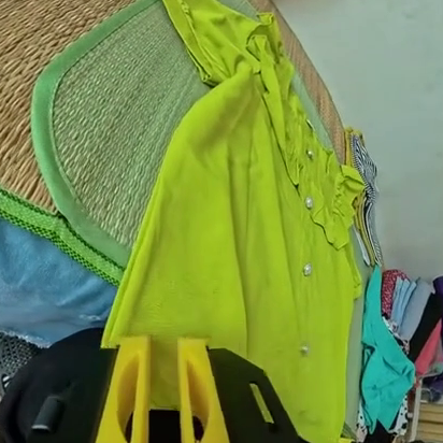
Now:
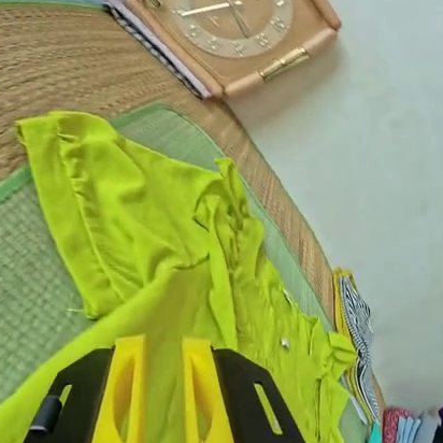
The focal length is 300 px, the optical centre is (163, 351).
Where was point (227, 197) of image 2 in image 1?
[270, 38]
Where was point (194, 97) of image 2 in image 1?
out of view
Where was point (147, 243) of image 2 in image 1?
[231, 49]
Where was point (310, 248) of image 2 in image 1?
[326, 103]
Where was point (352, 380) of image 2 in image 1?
[359, 215]
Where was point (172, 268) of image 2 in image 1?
[246, 68]
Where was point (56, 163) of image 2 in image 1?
out of view
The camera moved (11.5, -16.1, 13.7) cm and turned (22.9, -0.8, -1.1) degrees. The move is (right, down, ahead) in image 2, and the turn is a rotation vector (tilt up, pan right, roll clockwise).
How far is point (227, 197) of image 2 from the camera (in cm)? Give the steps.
In image 1: (270, 38)
Lens distortion: too large to triangulate
Depth by eye: about 39.7 cm
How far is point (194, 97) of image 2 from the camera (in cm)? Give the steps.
In image 1: out of view, so can't triangulate
Depth by eye: about 52.3 cm
